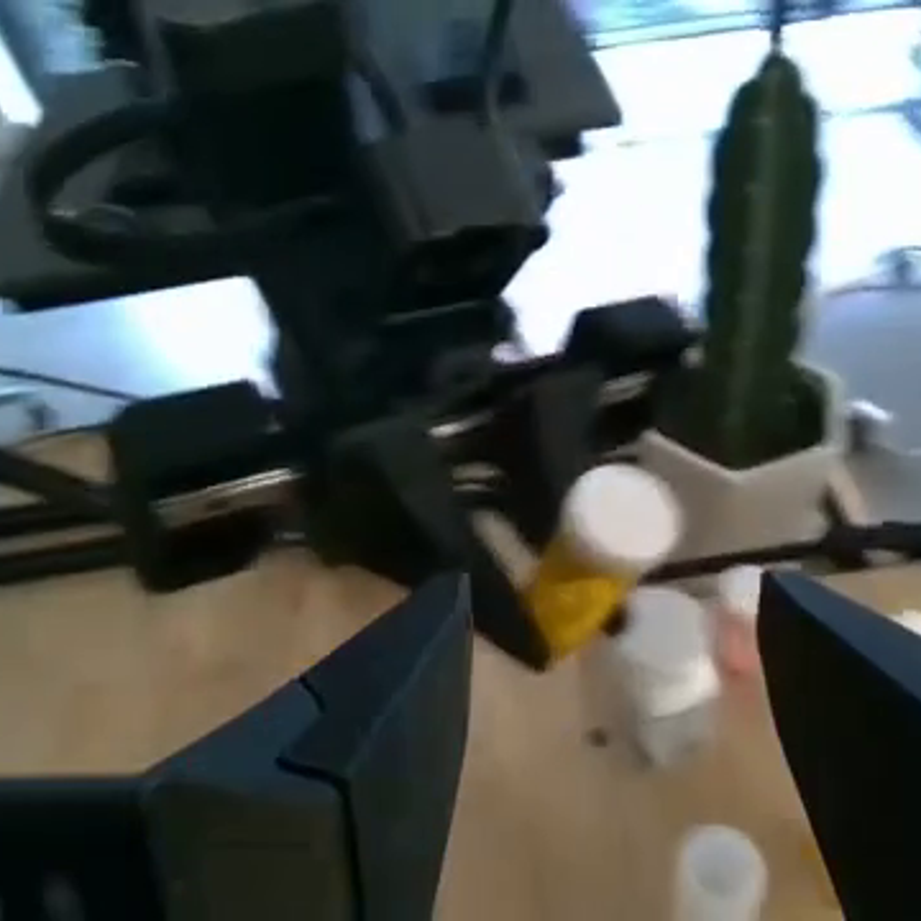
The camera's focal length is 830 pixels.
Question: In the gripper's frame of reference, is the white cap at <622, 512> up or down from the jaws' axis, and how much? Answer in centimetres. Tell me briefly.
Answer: It's 3.9 cm down in the gripper's frame.

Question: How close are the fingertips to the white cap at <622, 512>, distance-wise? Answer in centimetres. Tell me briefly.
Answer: 12.3 cm from the fingertips.

